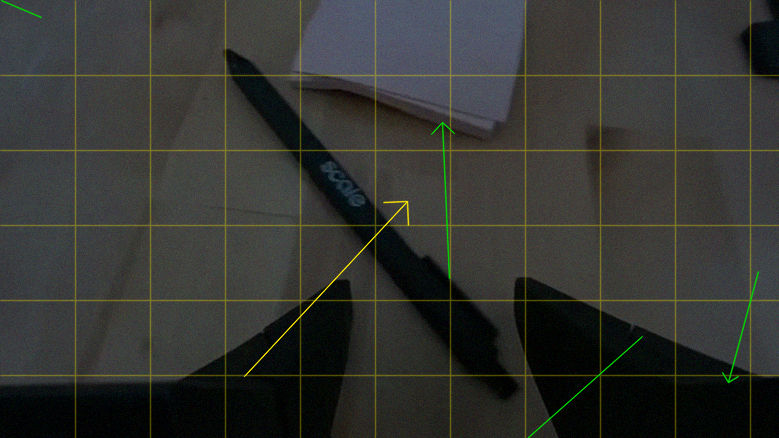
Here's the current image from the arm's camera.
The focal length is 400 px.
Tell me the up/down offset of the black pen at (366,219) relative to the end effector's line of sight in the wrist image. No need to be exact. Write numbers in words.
Up twenty millimetres
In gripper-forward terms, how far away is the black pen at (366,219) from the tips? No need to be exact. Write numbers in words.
Five millimetres
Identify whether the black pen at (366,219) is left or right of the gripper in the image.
Left
